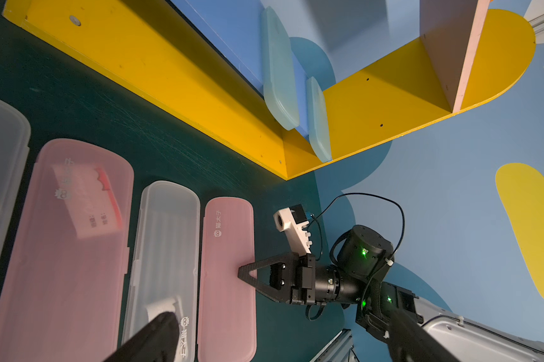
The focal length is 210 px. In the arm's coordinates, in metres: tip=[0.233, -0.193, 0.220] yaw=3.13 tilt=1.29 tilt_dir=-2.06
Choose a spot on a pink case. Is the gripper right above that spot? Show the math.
Pink case: pixel (58, 314)
Going straight down, the gripper lands at: (92, 325)
Error right in the image ≈ -0.026 m
Error up in the image ≈ 0.007 m
Image right, in the arm's axes = (cos(yaw), sin(yaw)) = (cos(3.13), sin(3.13)) = (-1.000, 0.012)
Image up, in the arm's axes = (-sin(yaw), cos(yaw)) = (-0.012, -1.000)
Move = error right · image right + error up · image up = -0.026 · (-1.000, 0.012) + 0.007 · (-0.012, -1.000) = (0.026, -0.007) m
New position = tip + move = (0.233, -0.193) + (0.026, -0.007) = (0.259, -0.200) m
Distance to move = √(0.026² + (-0.007)²) = 0.027 m
Lined up (within 0.02 m)? 0.027 ≥ 0.02, so no
